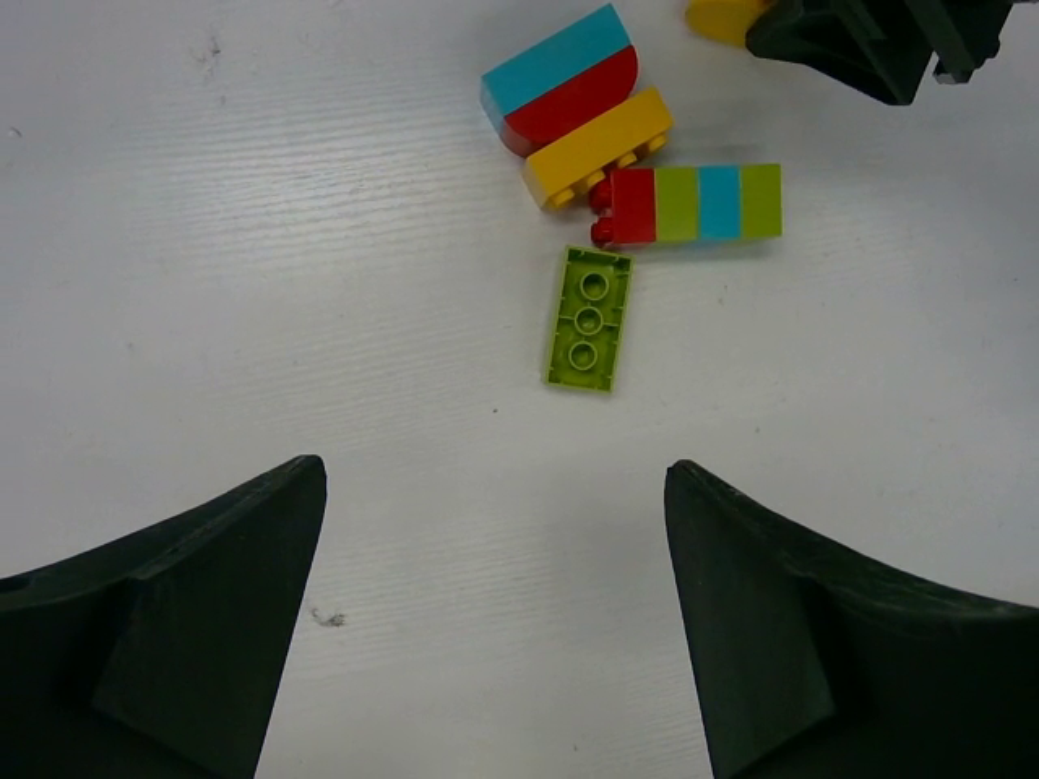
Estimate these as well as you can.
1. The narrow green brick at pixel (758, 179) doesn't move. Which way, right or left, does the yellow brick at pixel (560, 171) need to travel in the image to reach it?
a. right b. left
a
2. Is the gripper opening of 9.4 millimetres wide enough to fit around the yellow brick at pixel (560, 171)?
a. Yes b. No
b
